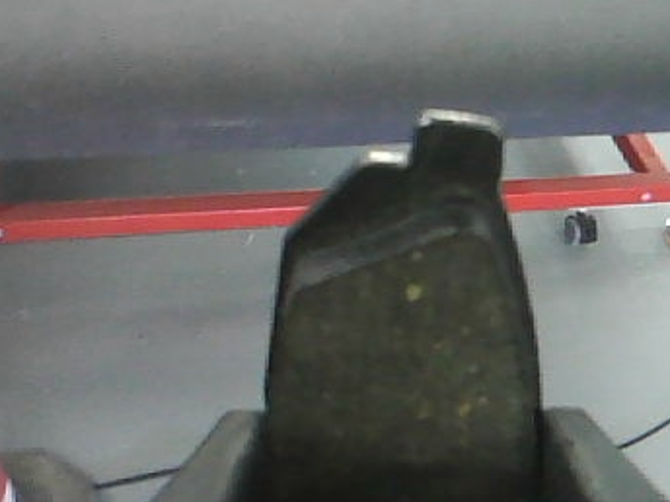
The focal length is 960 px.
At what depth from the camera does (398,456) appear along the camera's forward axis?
0.113 metres

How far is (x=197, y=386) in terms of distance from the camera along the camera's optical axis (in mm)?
1402

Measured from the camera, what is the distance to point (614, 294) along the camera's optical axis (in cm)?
161.0

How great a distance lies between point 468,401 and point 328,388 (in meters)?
0.016

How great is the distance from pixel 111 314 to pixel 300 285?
4.677ft

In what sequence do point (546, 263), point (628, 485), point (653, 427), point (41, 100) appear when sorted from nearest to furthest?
point (628, 485)
point (41, 100)
point (653, 427)
point (546, 263)

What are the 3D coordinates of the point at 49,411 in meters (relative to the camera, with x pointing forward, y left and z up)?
(1.357, 0.387, -0.219)

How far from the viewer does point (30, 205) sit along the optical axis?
1468mm

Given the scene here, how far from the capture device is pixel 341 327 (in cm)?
11.2

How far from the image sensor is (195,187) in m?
1.646

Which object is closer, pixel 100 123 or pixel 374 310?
pixel 374 310

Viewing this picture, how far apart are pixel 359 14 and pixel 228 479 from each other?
0.600 metres

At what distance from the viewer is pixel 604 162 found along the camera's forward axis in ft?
5.867

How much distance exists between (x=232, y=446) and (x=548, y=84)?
1.955 ft

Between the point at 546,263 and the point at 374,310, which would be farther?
the point at 546,263

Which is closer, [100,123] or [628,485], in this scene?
[628,485]

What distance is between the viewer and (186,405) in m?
1.377

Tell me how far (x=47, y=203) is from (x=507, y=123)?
3.298 feet

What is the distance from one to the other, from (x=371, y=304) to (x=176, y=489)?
0.029 metres

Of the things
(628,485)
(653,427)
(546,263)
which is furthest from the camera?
(546,263)

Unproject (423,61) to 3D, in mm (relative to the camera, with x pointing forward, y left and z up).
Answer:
(656, -61, 130)

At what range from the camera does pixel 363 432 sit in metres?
0.113

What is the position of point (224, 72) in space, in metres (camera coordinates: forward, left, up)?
(0.634, 0.072, 0.116)
